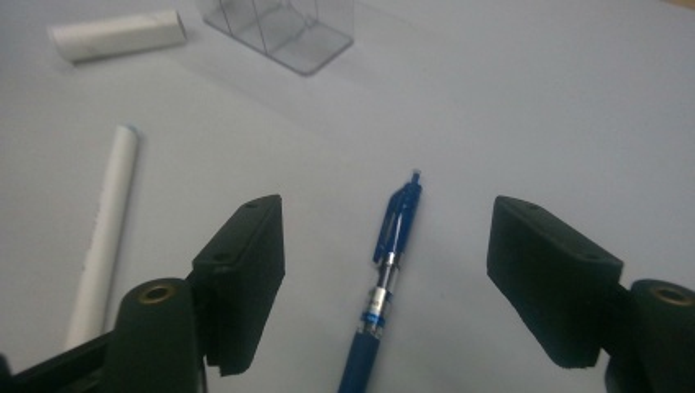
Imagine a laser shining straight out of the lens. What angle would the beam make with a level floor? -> 57 deg
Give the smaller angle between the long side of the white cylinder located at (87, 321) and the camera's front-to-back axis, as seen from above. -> 8 deg
